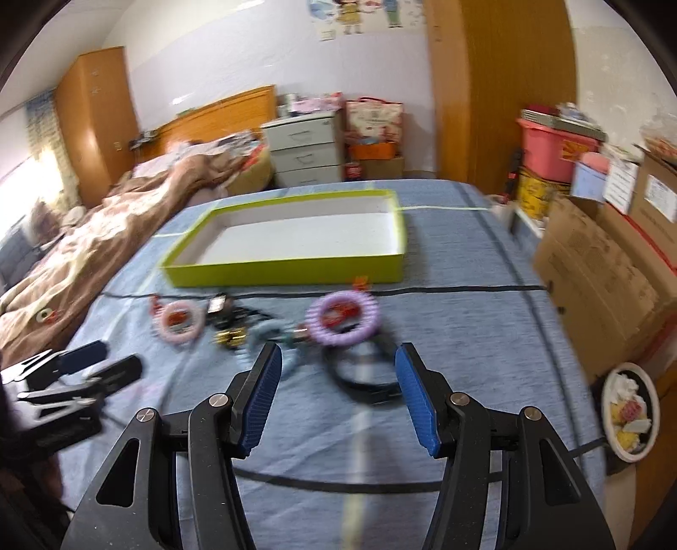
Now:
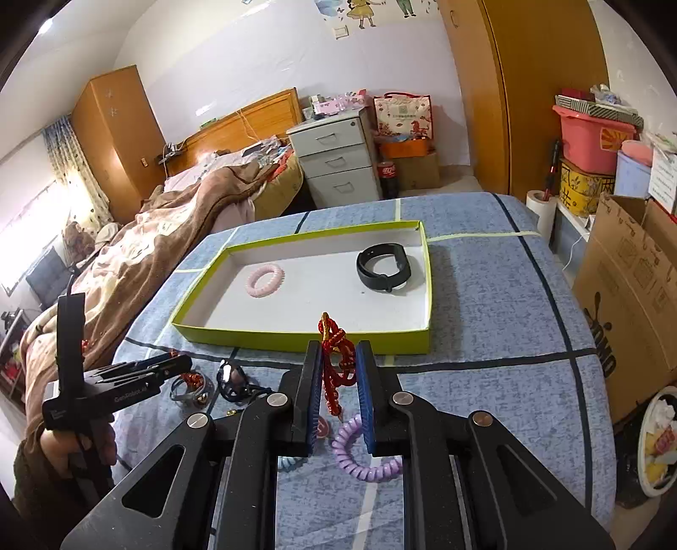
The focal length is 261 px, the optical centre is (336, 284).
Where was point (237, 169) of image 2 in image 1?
[209, 158]
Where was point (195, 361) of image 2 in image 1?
[181, 301]
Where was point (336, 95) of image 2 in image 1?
[312, 95]
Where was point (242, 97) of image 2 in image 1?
[222, 89]
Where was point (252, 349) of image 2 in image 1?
[240, 286]
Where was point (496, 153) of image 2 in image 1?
[460, 159]
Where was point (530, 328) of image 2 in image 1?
[486, 268]
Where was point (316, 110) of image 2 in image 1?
[291, 108]
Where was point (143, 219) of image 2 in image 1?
[112, 202]
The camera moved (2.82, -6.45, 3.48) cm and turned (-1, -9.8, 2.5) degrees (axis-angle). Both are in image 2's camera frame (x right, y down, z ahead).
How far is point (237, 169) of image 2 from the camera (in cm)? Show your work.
Match in image 1: (209, 158)
Lens distortion: too large to triangulate
Depth ≈ 125.4 cm
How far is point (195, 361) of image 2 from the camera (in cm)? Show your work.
Match in image 1: (181, 301)
Lens distortion: too large to triangulate
Depth ≈ 25.2 cm
